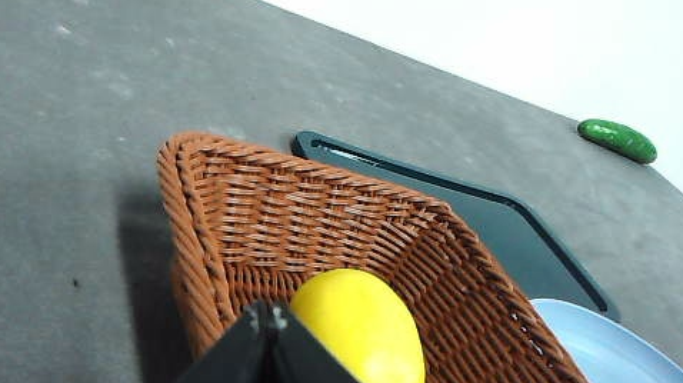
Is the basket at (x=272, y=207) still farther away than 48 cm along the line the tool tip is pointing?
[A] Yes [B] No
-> B
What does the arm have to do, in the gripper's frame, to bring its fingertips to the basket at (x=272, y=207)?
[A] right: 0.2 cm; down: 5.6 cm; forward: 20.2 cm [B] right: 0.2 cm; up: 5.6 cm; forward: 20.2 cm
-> A
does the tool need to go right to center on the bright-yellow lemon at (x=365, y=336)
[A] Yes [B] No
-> A
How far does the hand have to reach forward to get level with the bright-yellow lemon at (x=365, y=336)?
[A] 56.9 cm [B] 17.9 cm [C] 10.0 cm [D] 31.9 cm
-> C
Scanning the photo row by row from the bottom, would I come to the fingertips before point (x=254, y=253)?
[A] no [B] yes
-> B
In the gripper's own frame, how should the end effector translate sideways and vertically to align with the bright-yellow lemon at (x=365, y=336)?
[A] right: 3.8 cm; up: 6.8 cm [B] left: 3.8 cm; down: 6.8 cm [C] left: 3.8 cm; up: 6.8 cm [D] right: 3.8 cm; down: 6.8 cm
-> D
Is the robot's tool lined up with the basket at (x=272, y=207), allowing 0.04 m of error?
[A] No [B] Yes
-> A
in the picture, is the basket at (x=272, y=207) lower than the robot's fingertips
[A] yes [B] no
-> B
